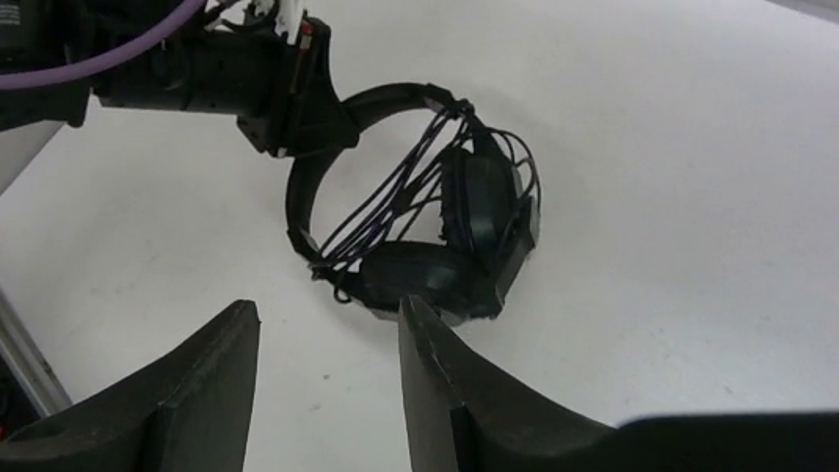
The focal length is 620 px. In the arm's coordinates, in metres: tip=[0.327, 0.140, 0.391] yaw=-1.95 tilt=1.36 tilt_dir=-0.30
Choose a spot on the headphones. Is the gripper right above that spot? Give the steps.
Headphones: at (463, 276)
Where the gripper would land: (523, 469)
Error right in the image: about -0.007 m
Error up in the image: about 0.101 m
Image right, in the arm's axes = (cos(yaw), sin(yaw)) = (cos(-1.95), sin(-1.95)) = (-0.370, -0.929)
Image up, in the arm's axes = (-sin(yaw), cos(yaw)) = (0.929, -0.370)
Move = error right * image right + error up * image up = -0.007 * (-0.370, -0.929) + 0.101 * (0.929, -0.370) = (0.096, -0.031) m
Goal = tip + move = (0.327, 0.140) + (0.096, -0.031) = (0.423, 0.109) m
Distance to move = sqrt(0.096^2 + (-0.031)^2) = 0.101 m
Lined up (within 0.02 m)? 0.101 >= 0.02, so no
